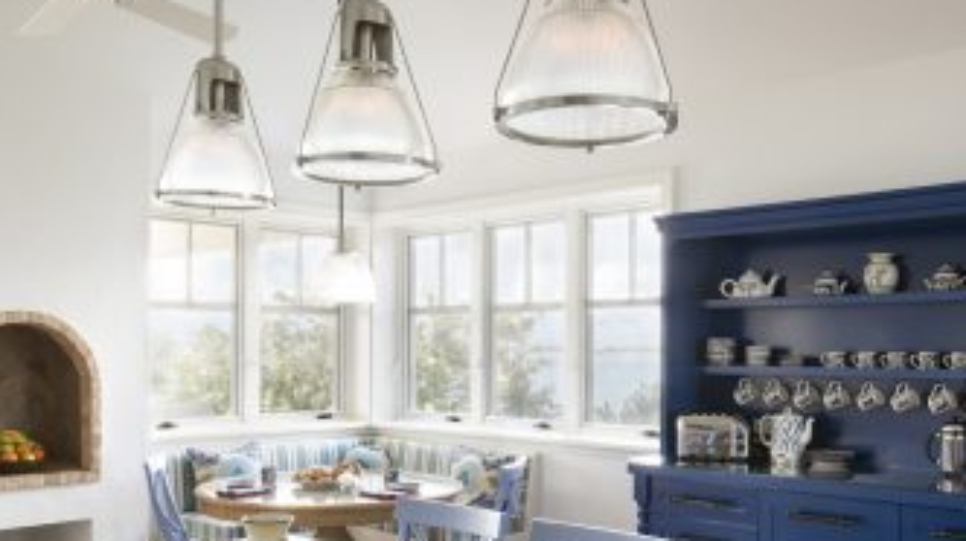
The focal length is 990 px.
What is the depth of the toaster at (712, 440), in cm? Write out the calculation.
Endpoints: (675, 437), (750, 437)
Physical span ≈ 34.8 cm
Span in pixels = 750 − 675 = 75 px
Distance from the camera = focal length × physical span / span in pixels = 990 × 34.8 / 75 = 459.4 cm
